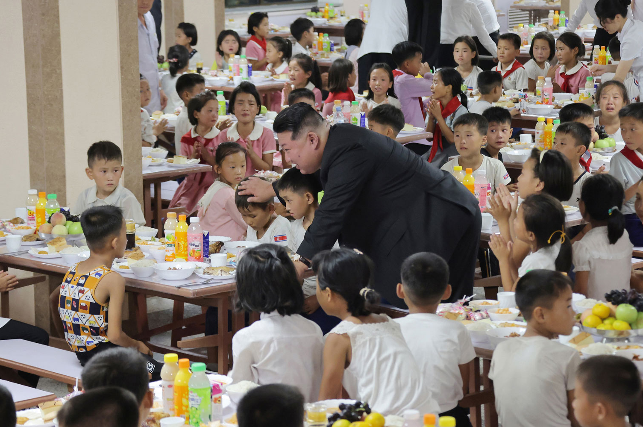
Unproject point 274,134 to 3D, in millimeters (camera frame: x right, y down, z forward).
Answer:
(-324, -544, 7242)

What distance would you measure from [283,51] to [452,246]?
20.5 ft

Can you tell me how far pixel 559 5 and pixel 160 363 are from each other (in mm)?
11727

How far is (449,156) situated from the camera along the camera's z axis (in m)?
6.47

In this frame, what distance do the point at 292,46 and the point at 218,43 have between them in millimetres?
866

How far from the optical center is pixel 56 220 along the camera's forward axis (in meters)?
5.23

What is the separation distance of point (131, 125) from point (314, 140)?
6.64 feet

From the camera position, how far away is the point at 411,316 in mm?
3452

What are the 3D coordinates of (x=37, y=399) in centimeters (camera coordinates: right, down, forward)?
(-99, 65, 364)

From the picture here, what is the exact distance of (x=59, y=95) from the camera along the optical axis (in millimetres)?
5554

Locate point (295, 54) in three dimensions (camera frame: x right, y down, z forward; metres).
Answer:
(-0.26, -1.60, 10.56)

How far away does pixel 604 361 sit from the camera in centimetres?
264

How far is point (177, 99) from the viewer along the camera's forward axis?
9.41 metres

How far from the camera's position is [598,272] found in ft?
14.6

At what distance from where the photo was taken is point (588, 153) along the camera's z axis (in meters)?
5.97

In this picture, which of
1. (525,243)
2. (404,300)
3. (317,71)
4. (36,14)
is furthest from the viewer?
(317,71)

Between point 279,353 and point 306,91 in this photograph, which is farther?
point 306,91

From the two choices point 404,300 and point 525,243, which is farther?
point 525,243

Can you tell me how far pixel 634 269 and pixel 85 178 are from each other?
9.48ft

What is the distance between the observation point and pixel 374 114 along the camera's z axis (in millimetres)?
6396

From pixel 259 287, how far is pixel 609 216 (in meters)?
1.79

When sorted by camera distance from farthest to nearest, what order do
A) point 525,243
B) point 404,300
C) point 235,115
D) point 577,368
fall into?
point 235,115 → point 525,243 → point 404,300 → point 577,368

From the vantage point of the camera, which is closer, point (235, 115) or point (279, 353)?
point (279, 353)
